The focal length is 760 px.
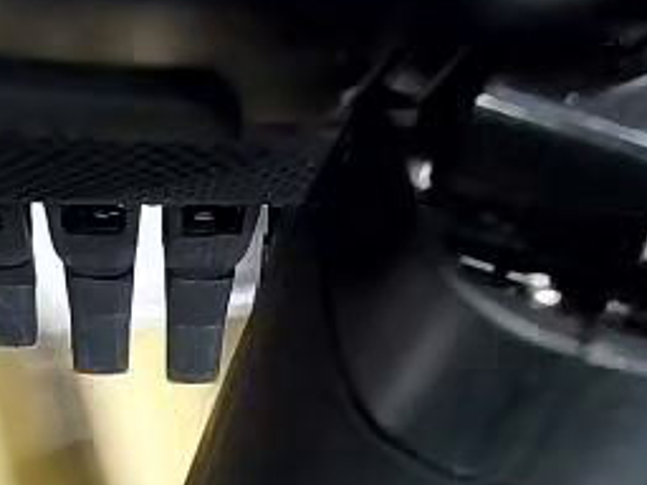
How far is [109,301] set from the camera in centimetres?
16.2

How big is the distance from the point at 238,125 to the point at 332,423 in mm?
23

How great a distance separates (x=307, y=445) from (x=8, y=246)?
0.335 feet

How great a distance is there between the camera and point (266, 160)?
7.4cm

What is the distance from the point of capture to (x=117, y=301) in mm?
163

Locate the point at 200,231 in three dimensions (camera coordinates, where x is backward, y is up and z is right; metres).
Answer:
(-0.132, 0.002, -0.021)

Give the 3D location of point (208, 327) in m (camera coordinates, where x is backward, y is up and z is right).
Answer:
(-0.164, -0.018, -0.024)

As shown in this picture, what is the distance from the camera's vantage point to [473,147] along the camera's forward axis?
0.055m

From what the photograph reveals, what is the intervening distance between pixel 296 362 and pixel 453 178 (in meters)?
0.016

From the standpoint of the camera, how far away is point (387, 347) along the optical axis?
0.051m

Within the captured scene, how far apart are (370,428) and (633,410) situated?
1.6cm

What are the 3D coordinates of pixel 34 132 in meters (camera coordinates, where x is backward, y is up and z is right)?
(-0.058, 0.009, -0.022)

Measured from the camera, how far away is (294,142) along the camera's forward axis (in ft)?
0.209

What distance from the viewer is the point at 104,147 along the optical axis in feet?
0.251

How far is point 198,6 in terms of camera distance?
0.165 feet

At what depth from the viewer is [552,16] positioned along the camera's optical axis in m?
0.054
